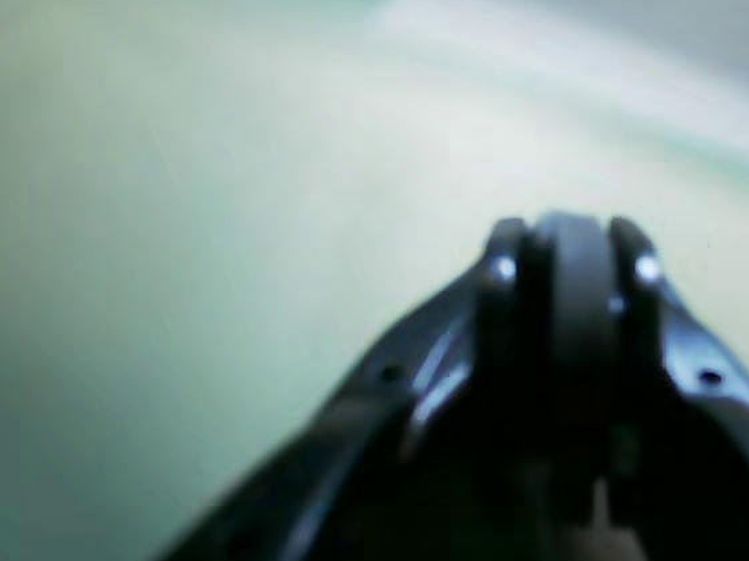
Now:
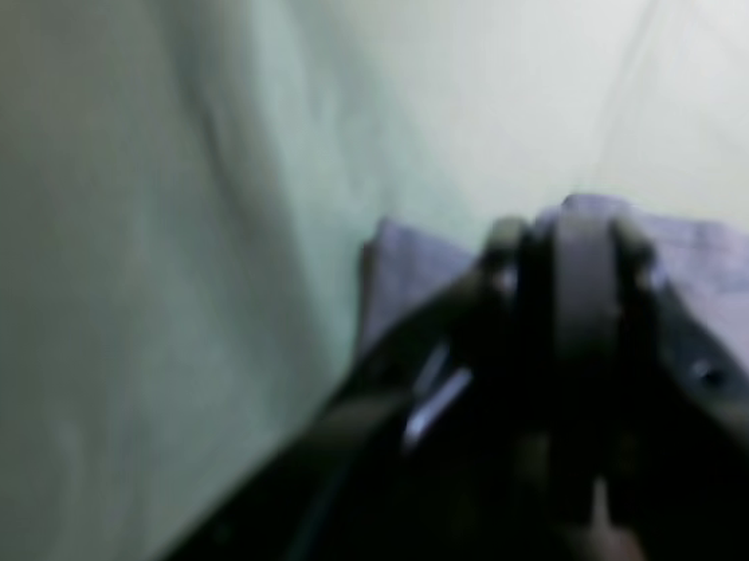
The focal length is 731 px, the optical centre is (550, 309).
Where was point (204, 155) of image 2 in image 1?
out of view
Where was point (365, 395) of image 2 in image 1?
on the gripper
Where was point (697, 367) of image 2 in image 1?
on the gripper
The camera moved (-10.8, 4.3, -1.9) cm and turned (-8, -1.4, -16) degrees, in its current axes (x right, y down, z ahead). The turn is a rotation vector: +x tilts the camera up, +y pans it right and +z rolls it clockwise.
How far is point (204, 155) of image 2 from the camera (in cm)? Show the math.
In image 1: out of view, so can't triangulate
Depth by eye ≈ 25.6 cm
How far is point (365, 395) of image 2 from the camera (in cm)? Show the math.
In image 1: it moves with the camera, so can't triangulate
Depth by eye ≈ 8.3 cm
